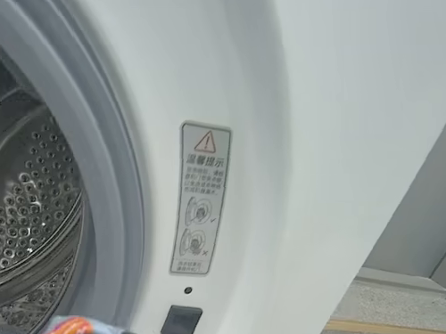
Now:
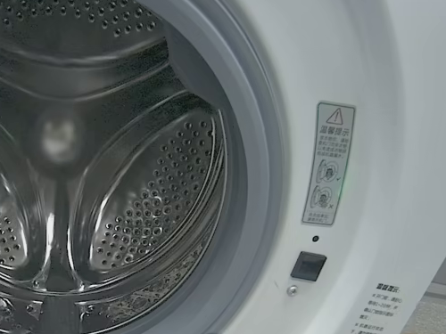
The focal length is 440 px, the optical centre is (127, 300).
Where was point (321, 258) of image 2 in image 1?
[196, 312]
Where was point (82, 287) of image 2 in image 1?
out of view
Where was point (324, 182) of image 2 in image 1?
[195, 224]
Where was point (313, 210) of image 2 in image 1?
[183, 258]
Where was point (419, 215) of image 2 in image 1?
[308, 265]
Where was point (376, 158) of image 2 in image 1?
[258, 198]
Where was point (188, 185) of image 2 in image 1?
[66, 180]
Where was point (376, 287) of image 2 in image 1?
out of view
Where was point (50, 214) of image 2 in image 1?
out of view
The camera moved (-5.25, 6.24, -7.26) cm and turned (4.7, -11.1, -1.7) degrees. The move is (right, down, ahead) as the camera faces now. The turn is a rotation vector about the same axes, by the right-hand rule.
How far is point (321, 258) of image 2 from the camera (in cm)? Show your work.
In image 1: (196, 312)
Lens distortion: small
With the camera's turn undone = (196, 312) rotated by (-4.7, 11.1, 1.7) degrees = (287, 353)
Disparity in y = 353 - 258 = 95 px
Pixels from centre = 353 - 300 = 53 px
Depth = (focal length * move down - pixels from centre * move ahead) / disparity = (440 * 6.24 - 53 * (-7.26)) / 95 = (2745.6 - (-384.78)) / 95 = 3130.38 / 95 = 33.0 cm
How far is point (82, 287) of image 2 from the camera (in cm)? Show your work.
In image 1: out of view, so can't triangulate
Depth: about 74.0 cm
